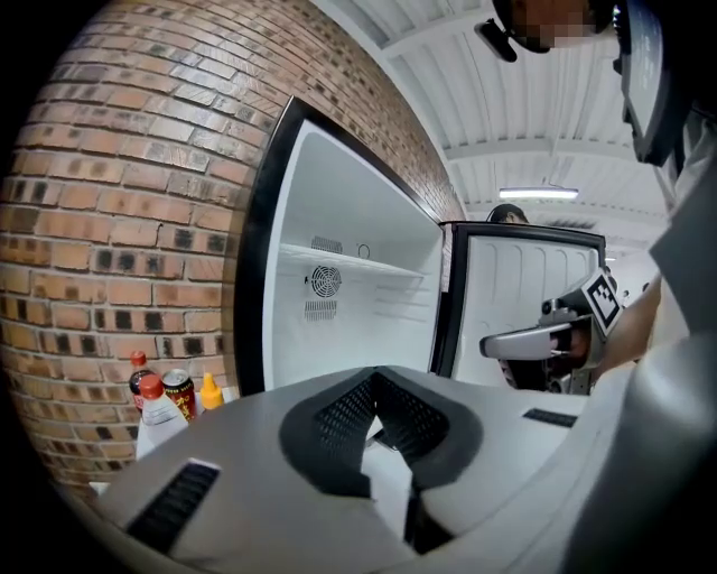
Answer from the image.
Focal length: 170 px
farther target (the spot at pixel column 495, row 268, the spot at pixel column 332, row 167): the spot at pixel column 495, row 268
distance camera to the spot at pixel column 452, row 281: 369 mm
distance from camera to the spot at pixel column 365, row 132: 616 mm
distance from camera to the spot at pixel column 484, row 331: 332 mm
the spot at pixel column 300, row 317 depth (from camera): 345 mm
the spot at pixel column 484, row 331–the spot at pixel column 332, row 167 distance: 420 mm
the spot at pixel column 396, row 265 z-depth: 465 mm
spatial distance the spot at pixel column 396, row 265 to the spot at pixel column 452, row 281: 158 mm
